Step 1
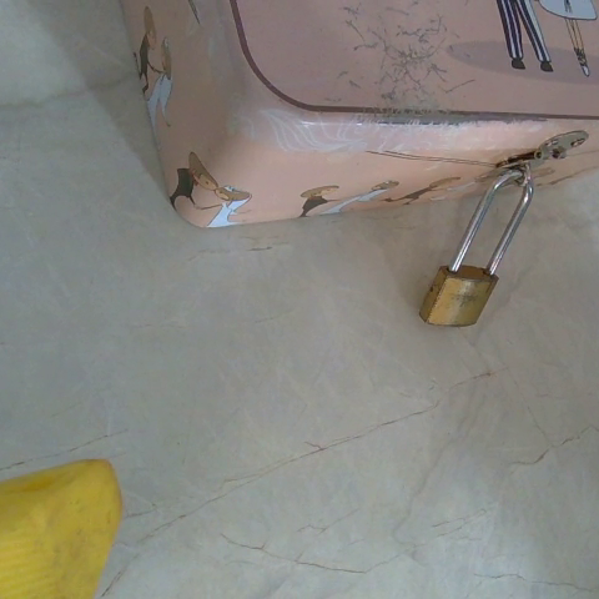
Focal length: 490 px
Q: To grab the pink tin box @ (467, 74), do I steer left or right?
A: Right.
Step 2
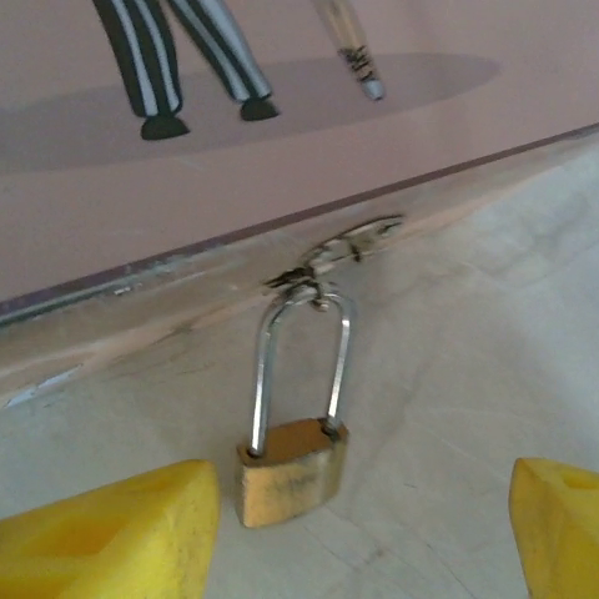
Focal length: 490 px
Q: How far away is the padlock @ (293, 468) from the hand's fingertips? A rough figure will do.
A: 37mm.
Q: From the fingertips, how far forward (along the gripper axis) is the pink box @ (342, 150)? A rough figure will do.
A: 15mm.
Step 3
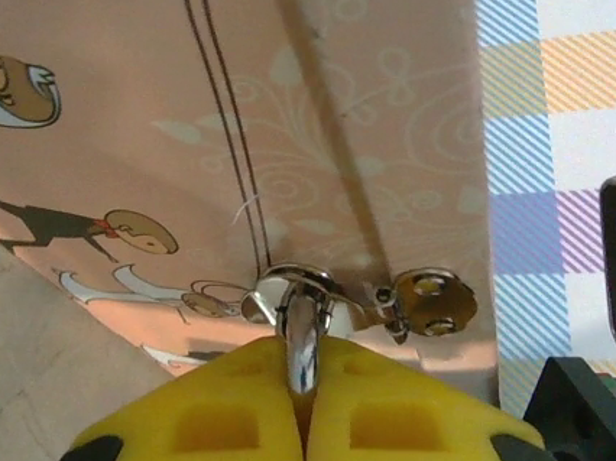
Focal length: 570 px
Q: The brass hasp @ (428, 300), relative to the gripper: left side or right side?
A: Right.
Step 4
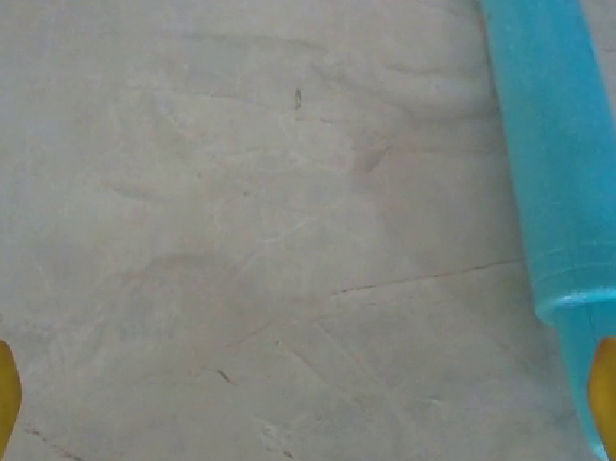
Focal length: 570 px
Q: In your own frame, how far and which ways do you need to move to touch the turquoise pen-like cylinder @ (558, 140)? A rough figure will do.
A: Right by 77mm, up by 3mm, forward by 85mm.
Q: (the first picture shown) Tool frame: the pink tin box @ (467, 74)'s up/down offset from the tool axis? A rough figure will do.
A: Up by 70mm.
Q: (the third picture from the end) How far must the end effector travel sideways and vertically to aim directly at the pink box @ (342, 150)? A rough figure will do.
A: Left by 4mm, up by 59mm.
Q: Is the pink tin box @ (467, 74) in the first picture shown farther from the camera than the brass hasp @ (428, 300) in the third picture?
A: Yes.
